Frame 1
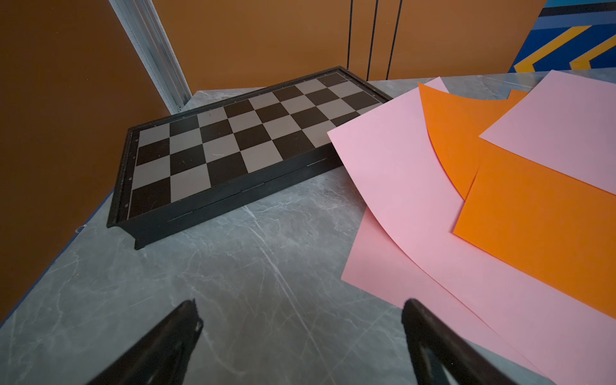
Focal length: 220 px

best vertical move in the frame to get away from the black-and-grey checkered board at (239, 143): down
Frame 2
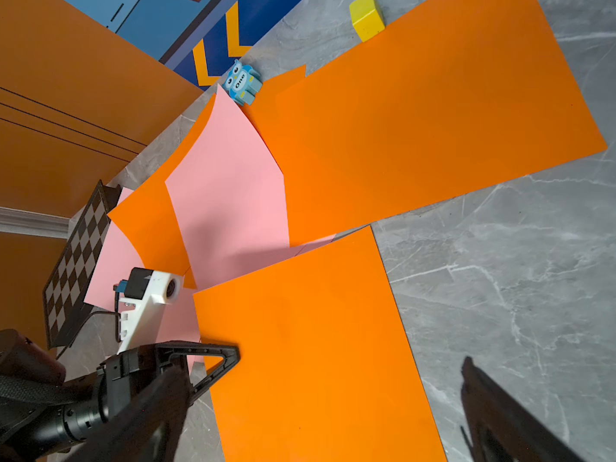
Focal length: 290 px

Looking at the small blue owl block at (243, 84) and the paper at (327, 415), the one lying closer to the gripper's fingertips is the paper.
